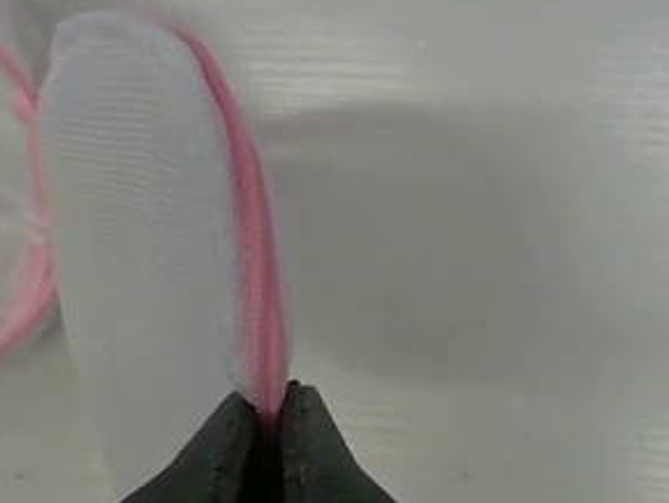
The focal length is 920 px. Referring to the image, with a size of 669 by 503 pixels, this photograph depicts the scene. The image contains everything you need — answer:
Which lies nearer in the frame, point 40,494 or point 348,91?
point 348,91

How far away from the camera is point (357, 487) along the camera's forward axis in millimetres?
99

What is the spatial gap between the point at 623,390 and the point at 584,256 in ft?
0.163

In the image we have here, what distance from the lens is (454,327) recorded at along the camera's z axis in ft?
1.102

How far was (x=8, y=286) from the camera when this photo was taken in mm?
295

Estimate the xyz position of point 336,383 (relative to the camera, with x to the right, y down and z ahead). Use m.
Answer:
(0.001, 0.050, 0.346)

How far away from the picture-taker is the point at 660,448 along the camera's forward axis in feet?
1.064

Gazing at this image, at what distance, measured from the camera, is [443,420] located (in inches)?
13.36

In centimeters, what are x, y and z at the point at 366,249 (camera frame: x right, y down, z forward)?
(1.2, -0.1, 34.0)

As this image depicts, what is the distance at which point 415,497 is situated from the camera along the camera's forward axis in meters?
0.344

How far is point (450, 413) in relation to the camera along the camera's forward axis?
33.9 centimetres

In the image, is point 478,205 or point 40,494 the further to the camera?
point 40,494

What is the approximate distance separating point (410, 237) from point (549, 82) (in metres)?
0.073

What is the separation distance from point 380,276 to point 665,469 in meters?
0.122

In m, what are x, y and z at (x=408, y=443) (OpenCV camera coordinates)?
(0.028, 0.072, 0.343)

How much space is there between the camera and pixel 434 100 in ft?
1.087

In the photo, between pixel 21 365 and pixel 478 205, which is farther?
pixel 21 365

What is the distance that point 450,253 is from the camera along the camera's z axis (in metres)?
0.334

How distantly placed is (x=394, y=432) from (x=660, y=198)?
0.416ft

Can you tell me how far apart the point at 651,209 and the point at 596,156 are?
0.087 ft

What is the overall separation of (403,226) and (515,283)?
45 mm
